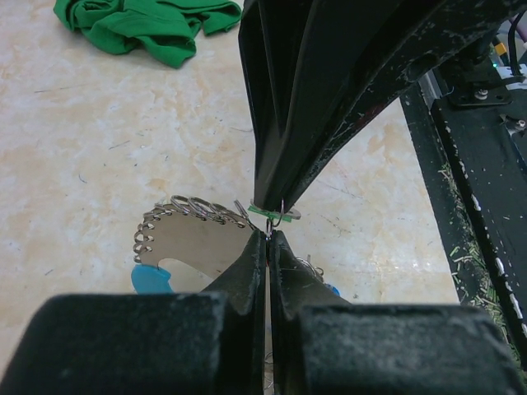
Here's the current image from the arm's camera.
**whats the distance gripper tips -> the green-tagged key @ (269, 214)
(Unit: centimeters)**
Around 1.5 cm.

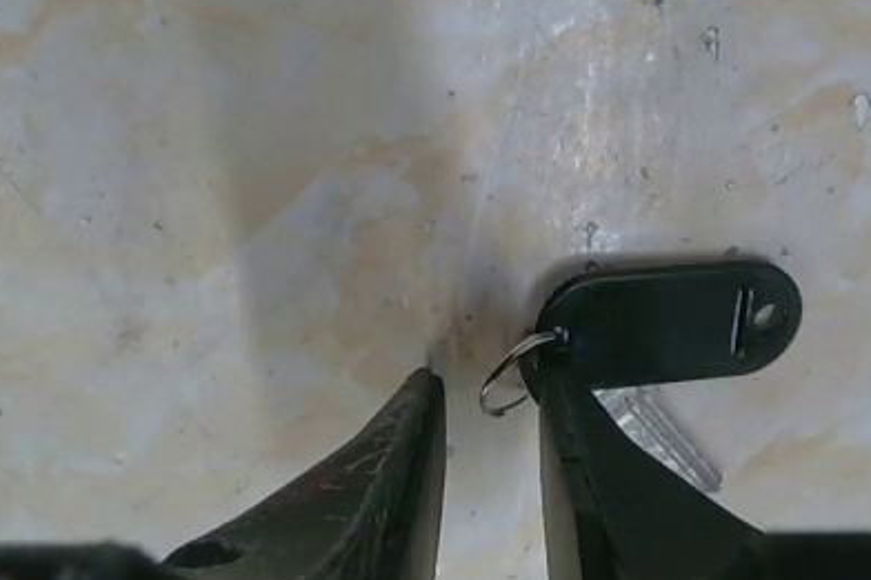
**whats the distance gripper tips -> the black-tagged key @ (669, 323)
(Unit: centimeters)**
Around 3.2 cm.

